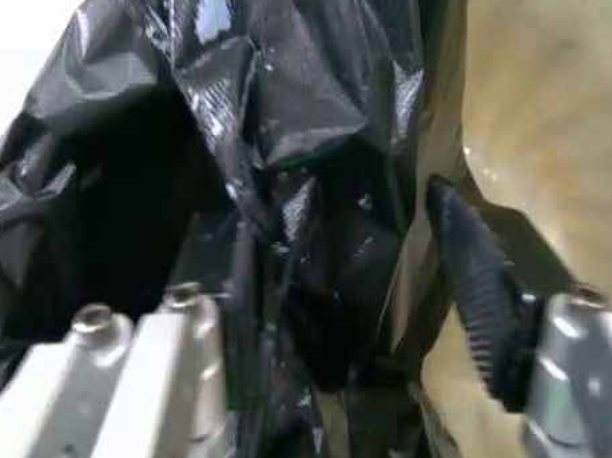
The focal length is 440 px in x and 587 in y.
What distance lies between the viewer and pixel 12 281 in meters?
0.137

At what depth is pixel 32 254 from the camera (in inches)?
5.37

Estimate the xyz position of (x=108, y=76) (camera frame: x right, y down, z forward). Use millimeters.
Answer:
(-51, -29, 109)

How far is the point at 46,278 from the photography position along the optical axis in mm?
142

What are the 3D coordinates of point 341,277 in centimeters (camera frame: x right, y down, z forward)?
(0.9, 0.9, 11.0)

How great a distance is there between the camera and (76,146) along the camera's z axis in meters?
0.115

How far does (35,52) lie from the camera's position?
1.798 feet

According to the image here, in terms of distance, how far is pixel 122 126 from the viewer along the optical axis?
0.113m

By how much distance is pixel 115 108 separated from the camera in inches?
4.30

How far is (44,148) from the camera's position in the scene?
113mm

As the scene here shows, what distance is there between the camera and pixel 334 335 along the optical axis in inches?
4.44

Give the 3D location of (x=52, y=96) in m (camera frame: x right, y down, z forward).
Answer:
(-0.067, -0.026, 0.110)
